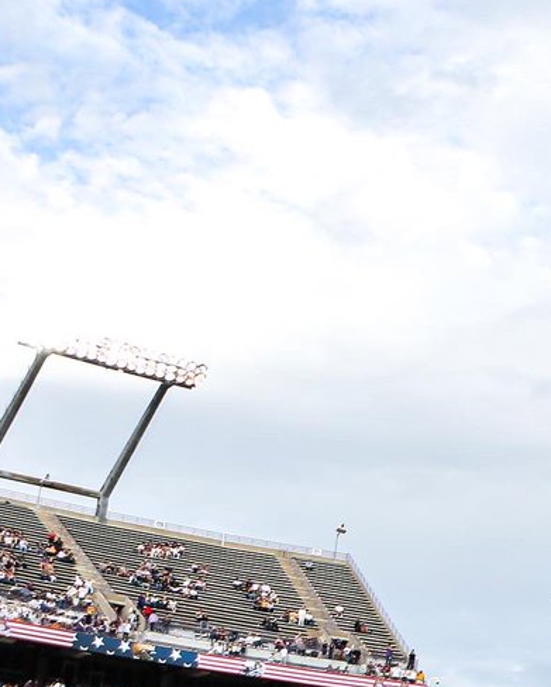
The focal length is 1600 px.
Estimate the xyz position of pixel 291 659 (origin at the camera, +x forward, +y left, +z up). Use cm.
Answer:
(5652, -54, -1132)

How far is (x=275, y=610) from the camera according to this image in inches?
2394

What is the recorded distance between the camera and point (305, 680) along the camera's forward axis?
5622 centimetres

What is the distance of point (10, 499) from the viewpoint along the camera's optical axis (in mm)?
61500

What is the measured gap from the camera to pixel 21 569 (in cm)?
5569

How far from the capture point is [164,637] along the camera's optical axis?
5466 centimetres

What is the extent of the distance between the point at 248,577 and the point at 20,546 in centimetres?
981

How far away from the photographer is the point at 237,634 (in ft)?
187

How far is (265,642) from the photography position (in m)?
56.8

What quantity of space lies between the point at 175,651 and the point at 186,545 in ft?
32.9

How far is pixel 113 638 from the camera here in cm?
5281

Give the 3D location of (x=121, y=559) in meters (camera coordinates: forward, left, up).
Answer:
(60.07, 5.75, -8.15)

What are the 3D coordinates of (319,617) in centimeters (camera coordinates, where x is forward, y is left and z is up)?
(6176, -169, -1071)

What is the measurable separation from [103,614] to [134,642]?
223 centimetres

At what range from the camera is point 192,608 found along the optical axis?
5780 cm

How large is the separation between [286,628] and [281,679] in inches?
156
